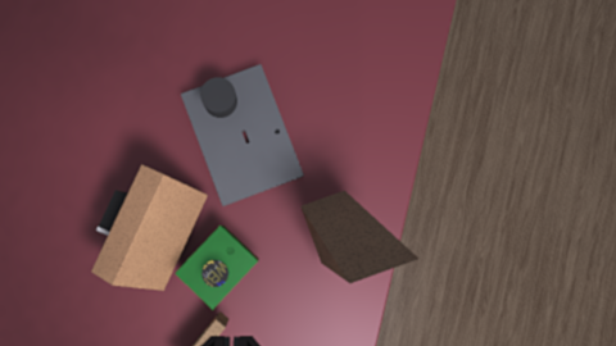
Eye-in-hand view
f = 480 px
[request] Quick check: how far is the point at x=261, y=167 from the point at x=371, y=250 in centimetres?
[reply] 18.4
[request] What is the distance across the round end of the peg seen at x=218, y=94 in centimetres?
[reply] 3.7
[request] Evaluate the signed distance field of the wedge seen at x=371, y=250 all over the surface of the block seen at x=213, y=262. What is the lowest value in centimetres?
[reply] 6.2
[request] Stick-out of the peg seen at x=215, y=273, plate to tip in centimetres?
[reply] 0.7
